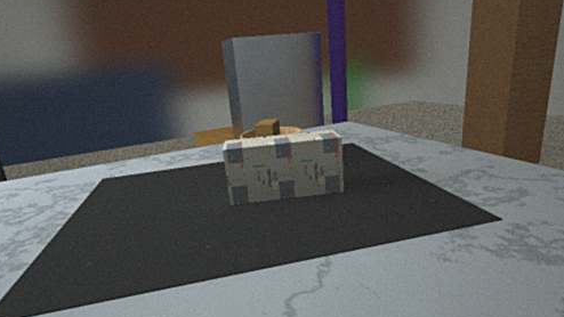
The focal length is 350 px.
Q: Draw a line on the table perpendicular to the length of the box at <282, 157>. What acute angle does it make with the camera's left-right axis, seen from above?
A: 86°
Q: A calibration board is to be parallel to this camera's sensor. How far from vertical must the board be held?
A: 16°
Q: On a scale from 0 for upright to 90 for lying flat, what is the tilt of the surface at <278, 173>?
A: 0°
